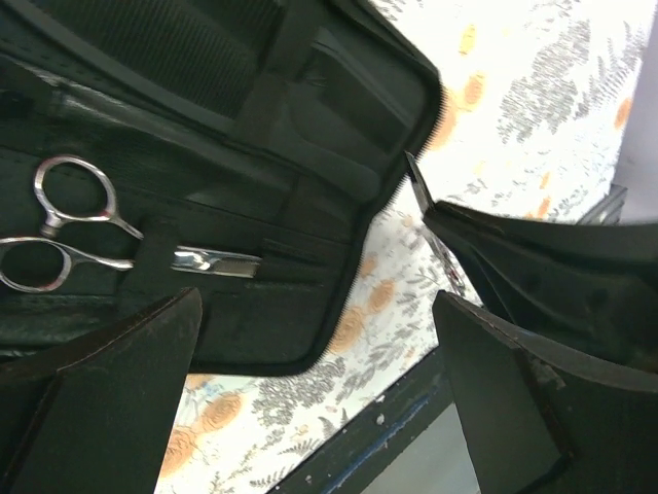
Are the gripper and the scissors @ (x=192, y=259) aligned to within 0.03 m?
no
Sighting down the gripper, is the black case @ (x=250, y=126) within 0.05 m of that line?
yes
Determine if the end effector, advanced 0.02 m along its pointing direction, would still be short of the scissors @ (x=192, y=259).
yes
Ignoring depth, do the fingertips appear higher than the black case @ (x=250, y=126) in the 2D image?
no
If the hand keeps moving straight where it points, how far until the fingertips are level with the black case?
0.084 m
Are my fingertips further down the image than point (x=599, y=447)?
no
